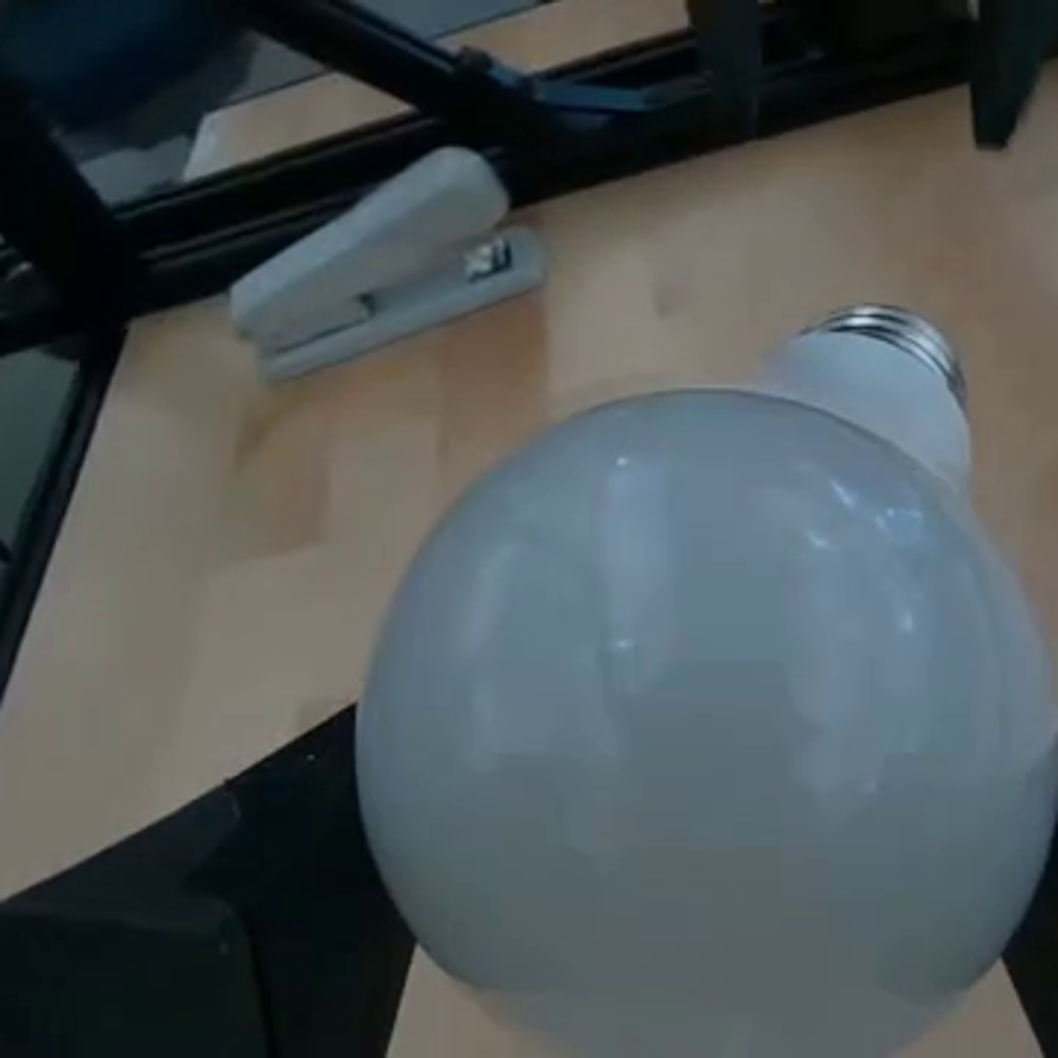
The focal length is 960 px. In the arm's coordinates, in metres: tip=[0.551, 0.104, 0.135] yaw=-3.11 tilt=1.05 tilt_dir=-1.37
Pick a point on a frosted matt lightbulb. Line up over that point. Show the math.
Frosted matt lightbulb: at (706, 715)
Going straight down, the gripper lands at: (692, 698)
Offset right in the picture ≈ 0.007 m
Offset up in the picture ≈ -0.021 m
Picture right, in the arm's axes = (cos(yaw), sin(yaw)) = (cos(-3.11), sin(-3.11)) = (-1.000, -0.032)
Picture up, in the arm's axes = (-sin(yaw), cos(yaw)) = (0.032, -1.000)
Move = offset right × picture right + offset up × picture up = 0.007 × (-1.000, -0.032) + (-0.021) × (0.032, -1.000) = (-0.008, 0.021) m
Goal = tip + move = (0.551, 0.104) + (-0.008, 0.021) = (0.543, 0.125) m
Distance to move = √((-0.008)² + 0.021²) = 0.022 m
Lined up before the move (within 0.02 m)? 0.022 ≥ 0.02, so no
